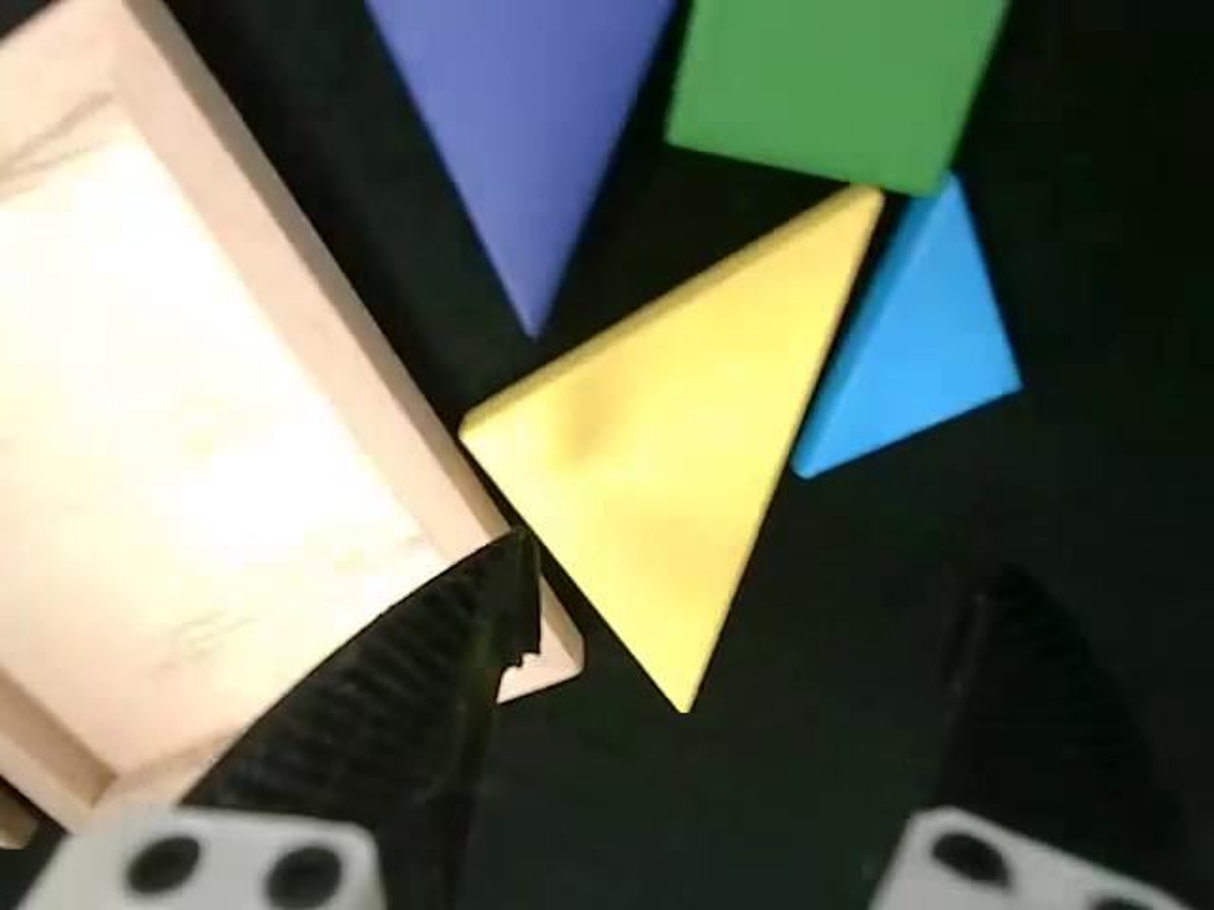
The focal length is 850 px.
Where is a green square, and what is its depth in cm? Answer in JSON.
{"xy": [845, 90], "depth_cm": 10.5}
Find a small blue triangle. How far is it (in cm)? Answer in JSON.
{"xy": [924, 355], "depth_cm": 12.3}
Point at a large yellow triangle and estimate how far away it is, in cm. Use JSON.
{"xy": [638, 454], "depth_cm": 13.1}
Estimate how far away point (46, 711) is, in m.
0.170
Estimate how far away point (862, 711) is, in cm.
17.0
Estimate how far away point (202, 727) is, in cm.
17.2
